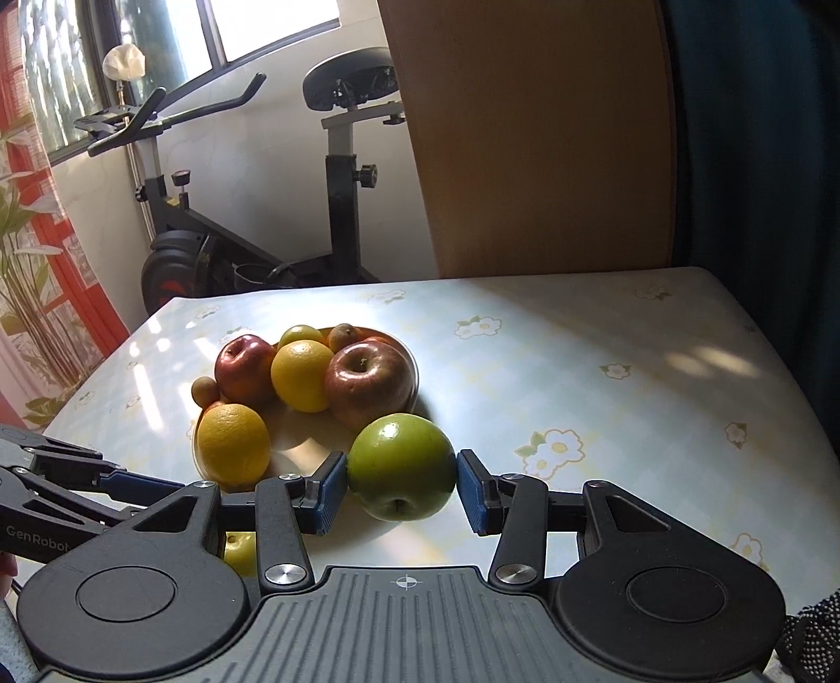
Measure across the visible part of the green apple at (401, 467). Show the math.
True span ≈ 3.8 cm
Opposite edges: (401, 413), (401, 520)
Span in pixels = 520 - 413 = 107 px
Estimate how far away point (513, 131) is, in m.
0.369
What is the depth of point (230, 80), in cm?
87.6
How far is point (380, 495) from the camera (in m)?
0.126
